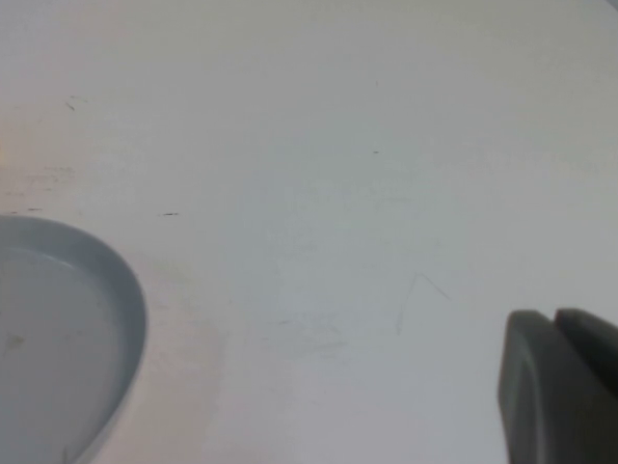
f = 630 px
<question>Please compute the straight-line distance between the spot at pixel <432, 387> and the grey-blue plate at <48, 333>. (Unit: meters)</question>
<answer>0.181 meters.</answer>
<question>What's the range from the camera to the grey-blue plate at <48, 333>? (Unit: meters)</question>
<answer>0.301 meters.</answer>
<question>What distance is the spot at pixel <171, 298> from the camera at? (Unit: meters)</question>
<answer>0.322 meters.</answer>
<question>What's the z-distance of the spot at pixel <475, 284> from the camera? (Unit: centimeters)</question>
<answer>33.6 centimeters.</answer>
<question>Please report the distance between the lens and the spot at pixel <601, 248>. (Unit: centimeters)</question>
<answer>36.3 centimeters.</answer>
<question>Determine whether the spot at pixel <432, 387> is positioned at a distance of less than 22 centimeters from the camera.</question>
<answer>No.</answer>
